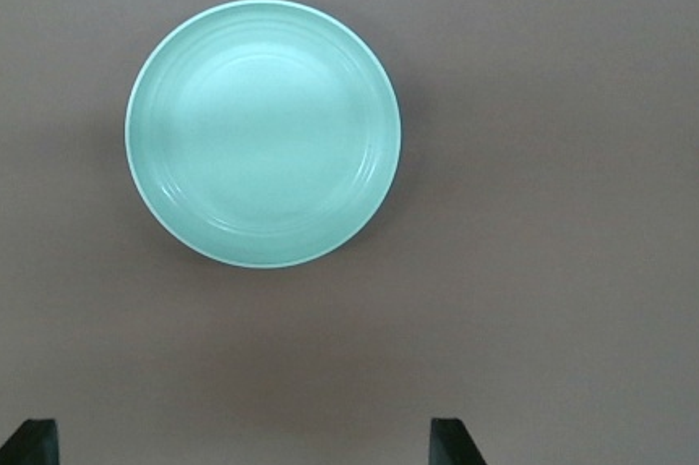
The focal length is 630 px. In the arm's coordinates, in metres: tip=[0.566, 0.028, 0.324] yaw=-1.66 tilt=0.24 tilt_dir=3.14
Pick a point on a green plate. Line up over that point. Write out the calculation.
Green plate: at (265, 114)
Going straight down, the gripper lands at: (261, 138)
Gap right in the picture ≈ 0.003 m
Gap up in the picture ≈ 0.017 m
Picture right, in the arm's axes = (cos(yaw), sin(yaw)) = (cos(-1.66), sin(-1.66)) = (-0.089, -0.996)
Picture up, in the arm's axes = (-sin(yaw), cos(yaw)) = (0.996, -0.089)
Move = gap right × picture right + gap up × picture up = 0.003 × (-0.089, -0.996) + 0.017 × (0.996, -0.089) = (0.017, -0.005) m
New position = tip + move = (0.566, 0.028) + (0.017, -0.005) = (0.583, 0.023) m
Distance to move = √(0.017² + (-0.005)²) = 0.018 m
Already lined up (within 0.02 m)? 0.018 < 0.02, so yes
